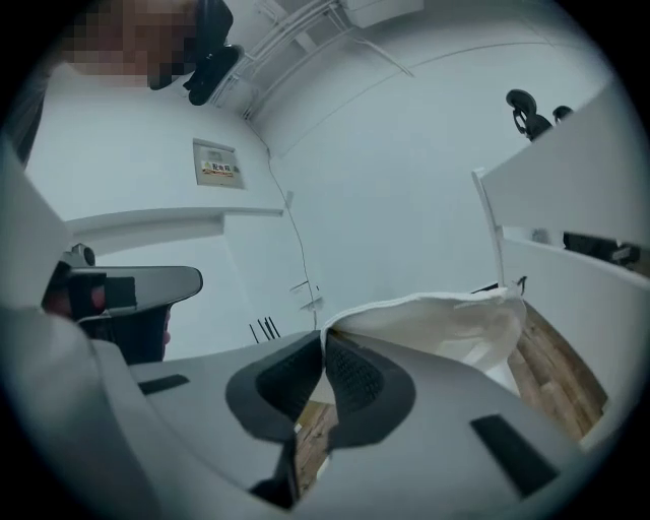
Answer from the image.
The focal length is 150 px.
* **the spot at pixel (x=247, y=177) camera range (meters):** 1.21
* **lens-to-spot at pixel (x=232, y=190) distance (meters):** 1.04
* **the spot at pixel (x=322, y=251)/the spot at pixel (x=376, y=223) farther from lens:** spot at pixel (x=322, y=251)
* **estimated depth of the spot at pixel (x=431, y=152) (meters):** 0.86
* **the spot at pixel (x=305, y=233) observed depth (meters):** 1.54
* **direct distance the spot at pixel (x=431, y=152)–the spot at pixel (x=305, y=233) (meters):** 1.30
